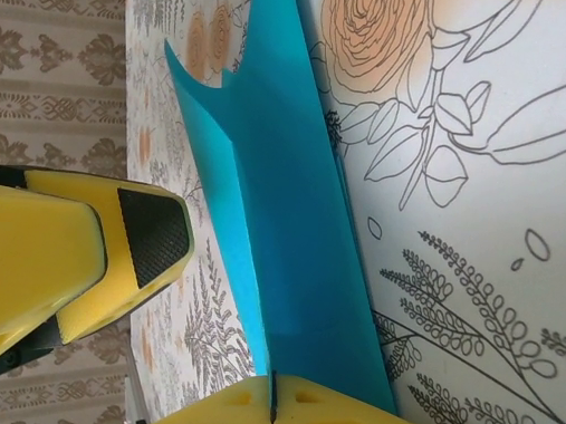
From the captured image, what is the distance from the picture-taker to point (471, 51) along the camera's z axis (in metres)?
0.07

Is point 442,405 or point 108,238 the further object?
point 108,238

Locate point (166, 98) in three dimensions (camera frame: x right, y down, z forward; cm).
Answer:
(-7.7, -7.5, 28.9)

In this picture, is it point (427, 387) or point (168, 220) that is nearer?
point (427, 387)

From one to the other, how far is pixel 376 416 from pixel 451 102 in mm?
52

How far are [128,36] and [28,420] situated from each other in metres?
0.57

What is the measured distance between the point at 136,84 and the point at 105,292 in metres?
0.36

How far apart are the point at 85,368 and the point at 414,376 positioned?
0.69 m

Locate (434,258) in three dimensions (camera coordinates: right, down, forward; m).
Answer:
(0.026, 0.008, 0.074)

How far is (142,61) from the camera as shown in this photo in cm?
39.2

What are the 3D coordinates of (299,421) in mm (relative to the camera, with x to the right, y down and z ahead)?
(3, 34, 68)

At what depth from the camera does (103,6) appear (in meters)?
0.59

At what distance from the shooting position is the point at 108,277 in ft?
0.41

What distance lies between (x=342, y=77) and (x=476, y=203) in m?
0.05

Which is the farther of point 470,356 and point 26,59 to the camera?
point 26,59

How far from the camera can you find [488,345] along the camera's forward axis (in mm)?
64

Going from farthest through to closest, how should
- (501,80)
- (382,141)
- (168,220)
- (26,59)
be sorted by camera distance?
1. (26,59)
2. (168,220)
3. (382,141)
4. (501,80)

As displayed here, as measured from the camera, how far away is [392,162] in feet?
0.28

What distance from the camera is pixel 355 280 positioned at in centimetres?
9.0

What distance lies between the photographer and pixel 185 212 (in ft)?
0.39

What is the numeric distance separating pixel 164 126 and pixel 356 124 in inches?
9.16

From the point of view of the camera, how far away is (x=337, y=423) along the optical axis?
69 millimetres

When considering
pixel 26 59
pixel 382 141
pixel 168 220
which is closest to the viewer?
pixel 382 141
